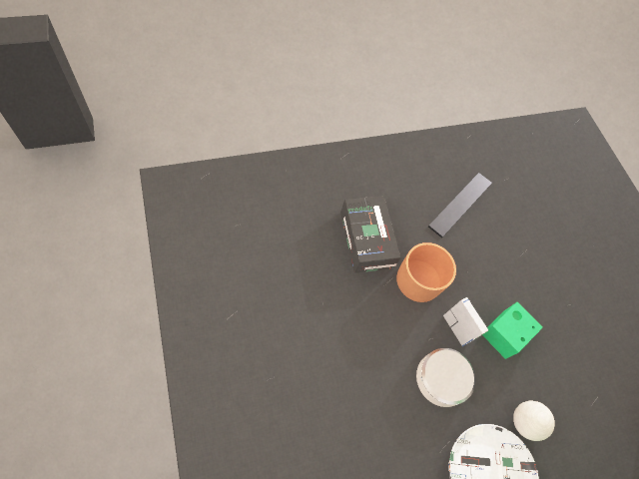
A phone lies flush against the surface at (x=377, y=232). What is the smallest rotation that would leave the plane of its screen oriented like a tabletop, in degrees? 0°
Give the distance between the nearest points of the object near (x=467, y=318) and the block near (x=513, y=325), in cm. 3 centimeters
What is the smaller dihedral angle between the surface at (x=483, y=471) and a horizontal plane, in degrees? 0°
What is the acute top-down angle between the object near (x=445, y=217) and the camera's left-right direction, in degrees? 48°
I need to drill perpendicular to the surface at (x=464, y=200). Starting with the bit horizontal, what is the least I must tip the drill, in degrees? 90°
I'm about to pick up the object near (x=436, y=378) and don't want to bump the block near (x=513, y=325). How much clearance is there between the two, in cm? 7 centimeters
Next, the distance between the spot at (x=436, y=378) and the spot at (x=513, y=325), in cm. 16 centimeters
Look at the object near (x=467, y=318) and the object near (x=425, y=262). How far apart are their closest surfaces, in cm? 3 centimeters
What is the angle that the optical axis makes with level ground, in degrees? 62°
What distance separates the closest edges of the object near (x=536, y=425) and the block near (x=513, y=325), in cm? 7 centimeters
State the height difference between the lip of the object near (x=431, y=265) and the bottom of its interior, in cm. 6 centimeters
